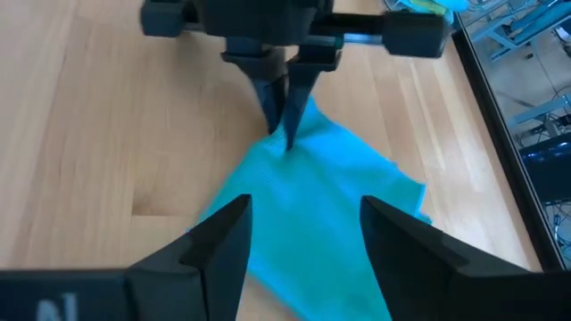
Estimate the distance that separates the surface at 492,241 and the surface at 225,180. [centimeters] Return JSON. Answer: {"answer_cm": 33.3}
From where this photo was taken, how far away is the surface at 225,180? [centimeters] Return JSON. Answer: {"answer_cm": 19.9}
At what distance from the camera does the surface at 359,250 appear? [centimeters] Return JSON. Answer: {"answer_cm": 22.2}
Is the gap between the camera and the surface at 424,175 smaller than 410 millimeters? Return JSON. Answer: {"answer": true}
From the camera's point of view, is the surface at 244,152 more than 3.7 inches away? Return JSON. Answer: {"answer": true}
